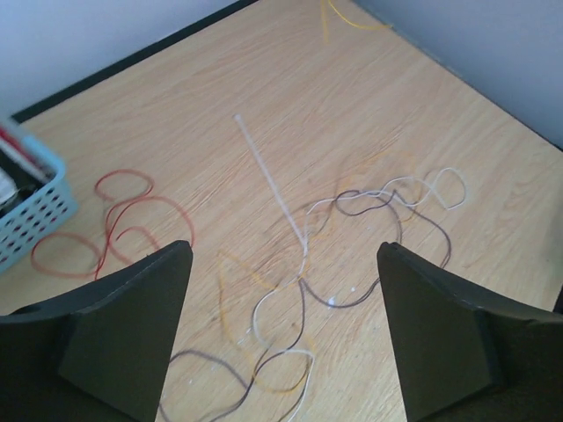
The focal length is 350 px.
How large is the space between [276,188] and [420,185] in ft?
0.75

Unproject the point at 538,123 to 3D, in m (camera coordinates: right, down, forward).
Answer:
(0.522, -0.179, 0.692)

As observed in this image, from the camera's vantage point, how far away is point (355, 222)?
48.2 centimetres

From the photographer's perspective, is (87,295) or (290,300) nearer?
(87,295)

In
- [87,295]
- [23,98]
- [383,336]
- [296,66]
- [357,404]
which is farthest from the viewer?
[296,66]

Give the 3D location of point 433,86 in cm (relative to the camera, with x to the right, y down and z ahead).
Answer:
(28.4, -23.5, 64.1)

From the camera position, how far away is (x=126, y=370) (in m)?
0.09

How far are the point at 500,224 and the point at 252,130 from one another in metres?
0.41

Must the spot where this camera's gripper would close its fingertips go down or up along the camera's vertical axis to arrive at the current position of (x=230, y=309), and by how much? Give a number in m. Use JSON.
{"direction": "down", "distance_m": 0.095}

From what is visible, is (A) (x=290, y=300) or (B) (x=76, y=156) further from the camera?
(B) (x=76, y=156)

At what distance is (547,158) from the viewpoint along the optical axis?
61.4cm

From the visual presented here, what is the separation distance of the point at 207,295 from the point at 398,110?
0.44 meters

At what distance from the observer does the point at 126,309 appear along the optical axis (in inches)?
3.54

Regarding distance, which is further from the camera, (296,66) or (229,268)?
(296,66)

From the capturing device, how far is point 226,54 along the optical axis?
576 millimetres

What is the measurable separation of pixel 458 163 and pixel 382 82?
19.7 centimetres

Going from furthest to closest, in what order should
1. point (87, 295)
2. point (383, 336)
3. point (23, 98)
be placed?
point (23, 98) → point (383, 336) → point (87, 295)

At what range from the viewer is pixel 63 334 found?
65 millimetres

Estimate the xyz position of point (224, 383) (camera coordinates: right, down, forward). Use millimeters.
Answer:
(-61, 183, 364)

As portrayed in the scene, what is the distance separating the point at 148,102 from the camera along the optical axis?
50.4 centimetres

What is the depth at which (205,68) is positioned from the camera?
0.56 meters

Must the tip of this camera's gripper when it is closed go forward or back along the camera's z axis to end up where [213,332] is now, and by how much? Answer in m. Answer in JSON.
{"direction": "forward", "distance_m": 0.235}

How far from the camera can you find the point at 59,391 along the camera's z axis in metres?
0.07

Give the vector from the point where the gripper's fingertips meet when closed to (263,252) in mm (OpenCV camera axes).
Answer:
(-17, 34, 287)

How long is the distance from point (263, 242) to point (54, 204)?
0.24 metres

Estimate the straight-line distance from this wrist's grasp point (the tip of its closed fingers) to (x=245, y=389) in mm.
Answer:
278

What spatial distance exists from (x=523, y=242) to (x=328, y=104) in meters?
0.37
